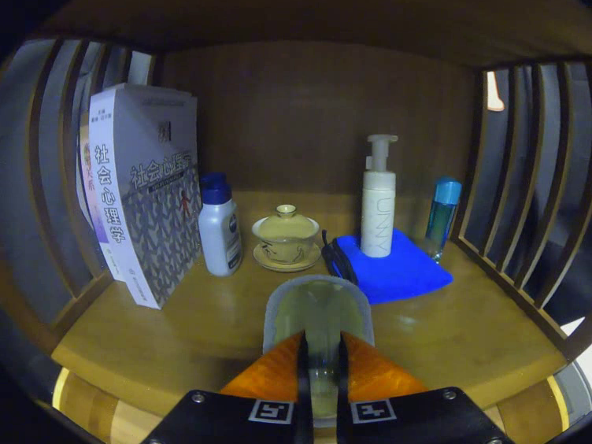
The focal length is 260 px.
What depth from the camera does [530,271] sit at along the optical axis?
0.210 meters

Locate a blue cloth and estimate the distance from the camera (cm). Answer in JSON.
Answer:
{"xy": [401, 271], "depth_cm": 28.7}

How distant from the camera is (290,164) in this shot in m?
0.377

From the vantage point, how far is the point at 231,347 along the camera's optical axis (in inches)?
7.96

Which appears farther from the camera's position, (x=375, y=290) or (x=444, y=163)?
(x=444, y=163)

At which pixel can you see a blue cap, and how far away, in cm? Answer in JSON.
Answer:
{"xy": [214, 189], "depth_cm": 26.9}

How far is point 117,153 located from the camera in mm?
169

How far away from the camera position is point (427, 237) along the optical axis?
328 mm

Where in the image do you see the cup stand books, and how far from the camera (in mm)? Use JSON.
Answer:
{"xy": [149, 192], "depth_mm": 228}

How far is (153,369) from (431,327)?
10.73 inches

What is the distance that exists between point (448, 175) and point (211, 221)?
37.1 centimetres

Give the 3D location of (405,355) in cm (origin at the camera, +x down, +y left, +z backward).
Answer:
(13.9, -9.5, -18.8)

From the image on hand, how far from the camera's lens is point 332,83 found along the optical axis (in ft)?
1.048

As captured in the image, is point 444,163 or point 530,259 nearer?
point 530,259

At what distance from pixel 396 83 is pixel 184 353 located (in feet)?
1.526

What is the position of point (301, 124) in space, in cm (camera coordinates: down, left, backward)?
(-16.1, -0.5, -35.0)

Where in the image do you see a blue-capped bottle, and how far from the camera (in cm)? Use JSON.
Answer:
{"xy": [443, 216], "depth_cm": 29.9}

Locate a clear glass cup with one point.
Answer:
[319,311]

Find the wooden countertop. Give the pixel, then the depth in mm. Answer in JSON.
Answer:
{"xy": [189, 333], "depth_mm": 214}

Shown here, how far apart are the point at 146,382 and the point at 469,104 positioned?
0.584 meters

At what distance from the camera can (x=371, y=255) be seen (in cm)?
32.7

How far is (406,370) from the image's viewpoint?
0.560 feet

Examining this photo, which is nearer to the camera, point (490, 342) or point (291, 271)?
point (490, 342)
